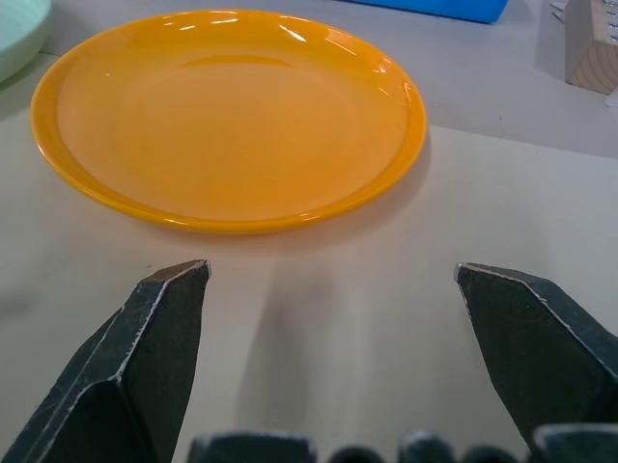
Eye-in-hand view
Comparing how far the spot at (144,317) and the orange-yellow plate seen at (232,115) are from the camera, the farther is the orange-yellow plate seen at (232,115).
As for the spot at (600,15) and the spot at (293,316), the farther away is the spot at (600,15).
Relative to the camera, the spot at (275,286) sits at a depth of 14.4 cm.
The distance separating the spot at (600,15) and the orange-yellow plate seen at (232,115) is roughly 31.0 cm.
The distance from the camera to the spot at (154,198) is 15.9 cm.
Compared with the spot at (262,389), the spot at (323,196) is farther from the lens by 5.1 cm.
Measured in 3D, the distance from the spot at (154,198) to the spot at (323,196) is 7.2 cm.
